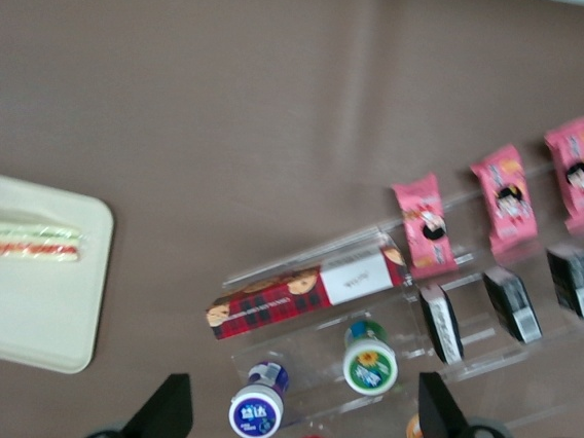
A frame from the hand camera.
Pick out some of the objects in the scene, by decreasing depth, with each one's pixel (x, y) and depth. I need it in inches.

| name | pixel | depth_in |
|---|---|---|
| white tray | [49, 311] | 23.1 |
| pink snack packet | [420, 202] | 19.1 |
| pink snack packet | [502, 178] | 18.9 |
| red plaid cookie box | [351, 276] | 17.8 |
| small black box | [441, 322] | 16.6 |
| small black box | [507, 292] | 16.4 |

